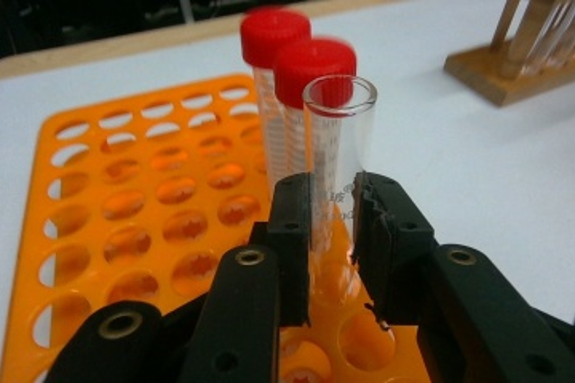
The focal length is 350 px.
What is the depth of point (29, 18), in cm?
133.0
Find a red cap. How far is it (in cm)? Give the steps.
Location: (310, 59)
Endpoints: (275, 88), (347, 43)
Apparent size = √((347 - 275)² + (88 - 43)²) = 85 px
True size ≈ 1.9 cm
Depth = focal length · true size / apparent size = 350 · 1.9 / 85 = 7.8 cm
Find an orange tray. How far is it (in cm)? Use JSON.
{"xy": [147, 200], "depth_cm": 15.1}
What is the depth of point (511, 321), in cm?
5.3
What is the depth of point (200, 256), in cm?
13.3
